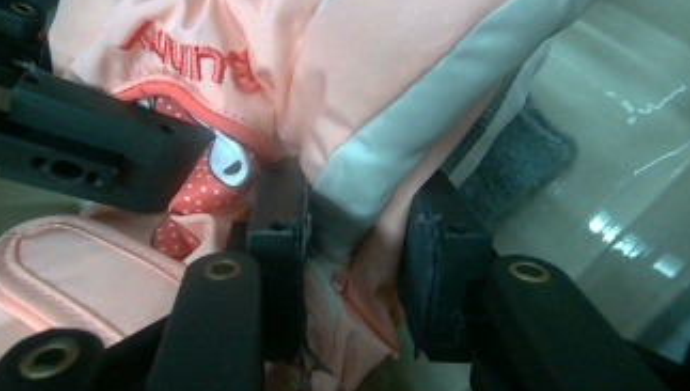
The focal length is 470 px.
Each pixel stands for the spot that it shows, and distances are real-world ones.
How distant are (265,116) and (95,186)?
0.115 feet

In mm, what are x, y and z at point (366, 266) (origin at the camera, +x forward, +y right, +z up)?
(96, 4, -14)

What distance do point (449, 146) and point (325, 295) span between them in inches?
1.48

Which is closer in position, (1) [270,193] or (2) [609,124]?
(1) [270,193]

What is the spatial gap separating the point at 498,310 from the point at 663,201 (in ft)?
0.432

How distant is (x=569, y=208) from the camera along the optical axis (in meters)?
0.171

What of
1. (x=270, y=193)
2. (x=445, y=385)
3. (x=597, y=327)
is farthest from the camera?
(x=445, y=385)

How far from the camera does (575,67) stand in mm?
183

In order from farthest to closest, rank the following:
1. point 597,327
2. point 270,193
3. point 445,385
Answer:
1. point 445,385
2. point 270,193
3. point 597,327

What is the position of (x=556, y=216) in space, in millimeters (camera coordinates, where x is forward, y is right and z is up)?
(171, 74, -7)

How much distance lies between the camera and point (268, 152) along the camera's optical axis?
0.310 feet

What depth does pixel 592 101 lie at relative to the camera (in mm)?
179

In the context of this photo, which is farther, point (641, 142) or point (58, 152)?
point (641, 142)

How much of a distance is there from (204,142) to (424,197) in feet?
0.141

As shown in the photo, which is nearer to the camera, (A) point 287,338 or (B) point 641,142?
(A) point 287,338

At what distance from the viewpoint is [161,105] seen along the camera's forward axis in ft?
0.290

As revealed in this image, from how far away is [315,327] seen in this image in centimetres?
9.0

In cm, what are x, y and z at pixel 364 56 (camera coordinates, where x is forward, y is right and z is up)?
(7.6, 0.3, 2.3)

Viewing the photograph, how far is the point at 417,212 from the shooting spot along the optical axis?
0.286 ft

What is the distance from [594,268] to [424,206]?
0.108m

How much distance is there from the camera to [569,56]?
0.184m

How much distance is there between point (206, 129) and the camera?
8.9 centimetres

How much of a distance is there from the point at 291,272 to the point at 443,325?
1.11 inches
